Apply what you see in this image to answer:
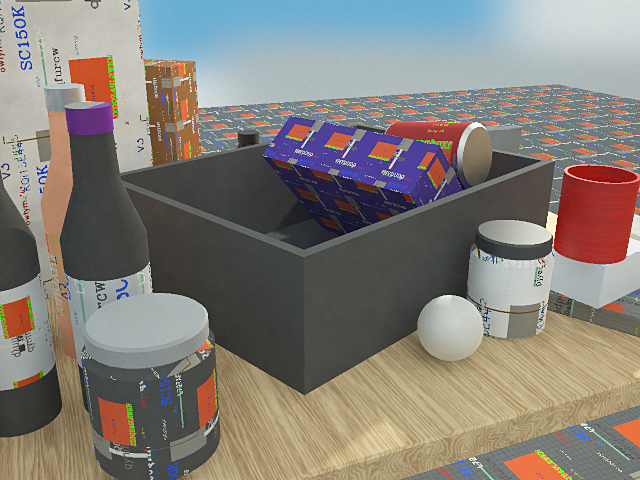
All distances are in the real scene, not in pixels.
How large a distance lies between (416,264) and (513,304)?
3.66 inches

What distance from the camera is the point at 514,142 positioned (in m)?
3.325

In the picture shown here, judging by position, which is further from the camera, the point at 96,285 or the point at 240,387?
the point at 240,387

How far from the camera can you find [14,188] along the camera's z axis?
0.634m

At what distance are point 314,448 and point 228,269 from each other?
0.169 meters

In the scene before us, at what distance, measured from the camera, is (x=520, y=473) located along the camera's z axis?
132.8 cm

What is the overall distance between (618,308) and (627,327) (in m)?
0.019

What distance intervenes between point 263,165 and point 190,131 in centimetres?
9.8

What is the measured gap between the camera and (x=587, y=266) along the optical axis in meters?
0.627

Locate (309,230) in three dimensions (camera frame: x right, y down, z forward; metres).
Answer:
(-0.014, -0.013, 0.873)

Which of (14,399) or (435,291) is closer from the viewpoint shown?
(14,399)

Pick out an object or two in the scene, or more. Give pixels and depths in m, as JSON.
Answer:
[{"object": "ball", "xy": [450, 328], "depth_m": 0.550}]

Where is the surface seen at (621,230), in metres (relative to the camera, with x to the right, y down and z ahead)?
(0.276, -0.009, 0.606)

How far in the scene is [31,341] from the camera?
468mm

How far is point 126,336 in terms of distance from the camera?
0.412 meters

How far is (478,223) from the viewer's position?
2.177ft

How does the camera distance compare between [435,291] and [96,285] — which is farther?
[435,291]

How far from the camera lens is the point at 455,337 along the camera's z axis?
1.802 feet
